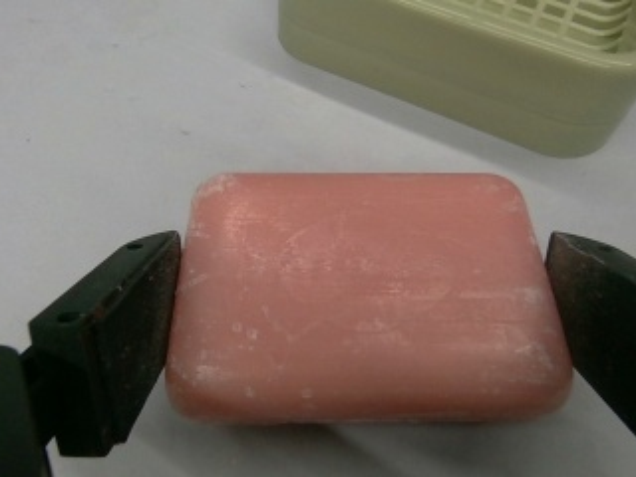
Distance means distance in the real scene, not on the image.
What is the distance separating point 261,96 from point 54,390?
0.113m

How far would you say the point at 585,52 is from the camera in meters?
0.112

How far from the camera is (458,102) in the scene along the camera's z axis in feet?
0.448

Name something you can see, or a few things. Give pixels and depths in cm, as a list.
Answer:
- pink soap bar [364,299]: 7.5 cm
- soap dish [491,60]: 12.1 cm

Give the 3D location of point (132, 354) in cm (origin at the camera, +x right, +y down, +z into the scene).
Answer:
(-3.0, 1.9, 7.0)

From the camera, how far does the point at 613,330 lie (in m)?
0.071

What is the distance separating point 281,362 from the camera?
0.070 metres

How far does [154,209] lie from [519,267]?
0.098 m

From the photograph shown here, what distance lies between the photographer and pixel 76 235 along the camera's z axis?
122mm

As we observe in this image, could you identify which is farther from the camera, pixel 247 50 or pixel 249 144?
pixel 247 50

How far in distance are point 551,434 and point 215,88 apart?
14.2 centimetres

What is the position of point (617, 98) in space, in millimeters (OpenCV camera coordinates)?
(82, -39, 117)

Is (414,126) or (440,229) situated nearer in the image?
(440,229)

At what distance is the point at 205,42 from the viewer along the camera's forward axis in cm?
16.1

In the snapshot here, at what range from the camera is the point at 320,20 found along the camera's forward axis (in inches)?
5.47

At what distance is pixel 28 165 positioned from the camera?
0.438ft

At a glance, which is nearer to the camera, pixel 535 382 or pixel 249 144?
pixel 535 382

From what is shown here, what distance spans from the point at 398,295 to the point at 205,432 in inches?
2.23
